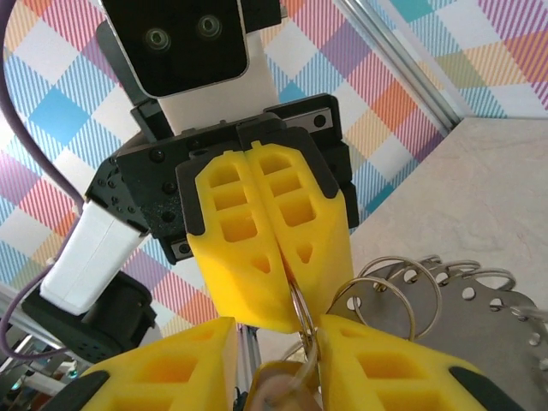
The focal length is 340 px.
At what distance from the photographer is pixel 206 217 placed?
0.346 ft

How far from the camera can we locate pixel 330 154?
160mm

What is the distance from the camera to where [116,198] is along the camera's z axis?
0.250 metres

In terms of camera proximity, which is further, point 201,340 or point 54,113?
point 54,113

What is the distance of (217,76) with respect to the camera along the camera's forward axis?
0.126 metres

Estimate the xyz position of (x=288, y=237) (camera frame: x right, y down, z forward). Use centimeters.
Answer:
(0.5, 0.9, 9.8)

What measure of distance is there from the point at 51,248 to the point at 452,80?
0.955 metres

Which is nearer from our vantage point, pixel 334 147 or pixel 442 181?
pixel 334 147

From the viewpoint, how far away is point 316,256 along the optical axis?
3.68 inches

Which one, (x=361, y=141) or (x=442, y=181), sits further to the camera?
(x=361, y=141)

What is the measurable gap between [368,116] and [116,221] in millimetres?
676

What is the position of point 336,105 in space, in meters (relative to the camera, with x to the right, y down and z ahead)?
(0.031, -0.047, 0.157)

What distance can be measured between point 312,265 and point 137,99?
0.183m

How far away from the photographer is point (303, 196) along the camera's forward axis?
0.353 feet

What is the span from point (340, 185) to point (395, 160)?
28.74 inches

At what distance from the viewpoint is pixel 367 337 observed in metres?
0.076

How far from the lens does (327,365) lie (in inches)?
3.00
